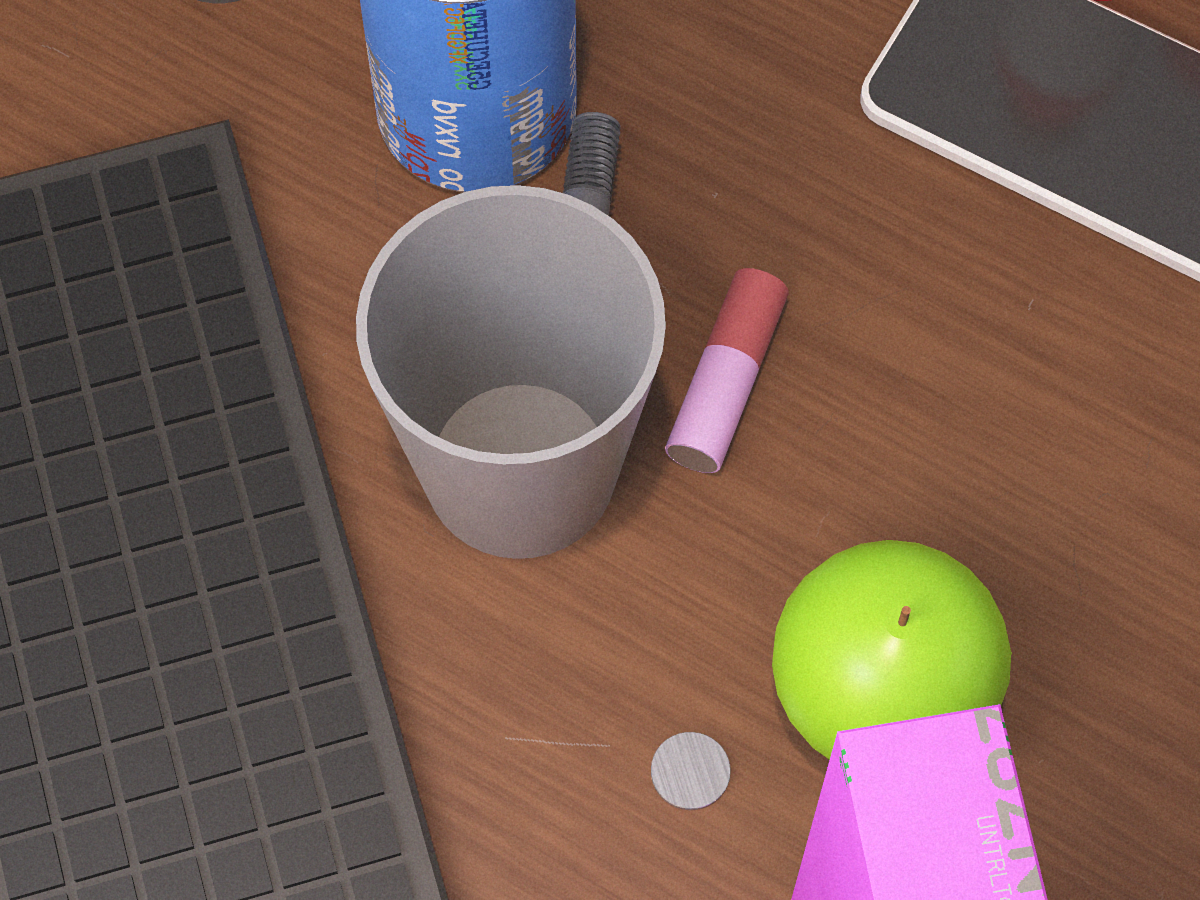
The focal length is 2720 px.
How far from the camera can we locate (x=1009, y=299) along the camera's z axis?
874 mm

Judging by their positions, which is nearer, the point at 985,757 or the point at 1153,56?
the point at 985,757

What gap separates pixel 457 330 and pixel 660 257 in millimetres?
90

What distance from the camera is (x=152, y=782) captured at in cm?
79.2

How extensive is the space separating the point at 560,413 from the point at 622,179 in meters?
0.088

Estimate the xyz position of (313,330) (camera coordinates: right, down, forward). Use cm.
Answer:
(-9.2, -3.8, 86.9)

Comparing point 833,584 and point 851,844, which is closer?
point 851,844

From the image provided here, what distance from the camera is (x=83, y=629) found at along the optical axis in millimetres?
814

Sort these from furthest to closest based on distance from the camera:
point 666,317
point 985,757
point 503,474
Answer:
point 666,317 > point 503,474 > point 985,757

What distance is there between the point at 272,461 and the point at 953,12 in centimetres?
27.4

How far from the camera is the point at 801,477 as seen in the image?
2.786 feet

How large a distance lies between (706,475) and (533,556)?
0.198 ft

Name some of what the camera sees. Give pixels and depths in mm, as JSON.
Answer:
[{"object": "battery", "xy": [727, 370], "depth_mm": 843}, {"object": "cup", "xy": [512, 360], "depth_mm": 844}]

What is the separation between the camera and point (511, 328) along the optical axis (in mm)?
828

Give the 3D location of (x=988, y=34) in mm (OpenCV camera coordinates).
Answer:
(129, -138, 903)

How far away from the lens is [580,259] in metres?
0.787

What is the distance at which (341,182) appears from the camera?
89.0cm

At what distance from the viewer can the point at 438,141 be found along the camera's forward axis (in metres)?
0.856
